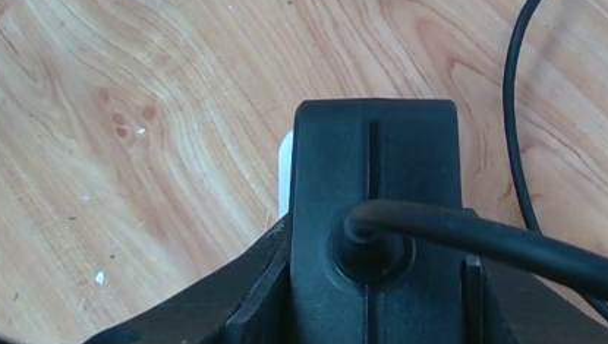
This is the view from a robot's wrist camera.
What's the depth of the surface at (x=312, y=296) in this frame? Maybe 4.0 inches.
What's the depth of the surface at (x=349, y=218) in this frame? Maybe 3.8 inches.
What's the depth of the surface at (x=85, y=94) in this frame? Maybe 8.9 inches.
